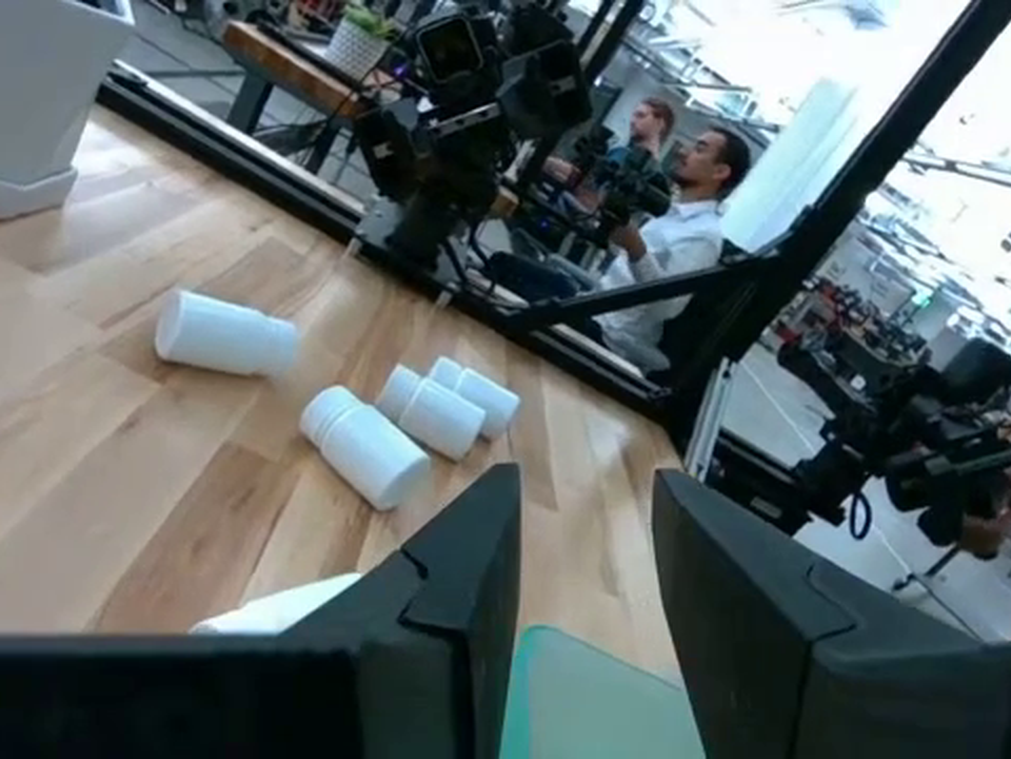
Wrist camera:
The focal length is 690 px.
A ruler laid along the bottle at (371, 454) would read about 79 millimeters.
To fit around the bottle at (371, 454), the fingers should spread 41 millimeters.
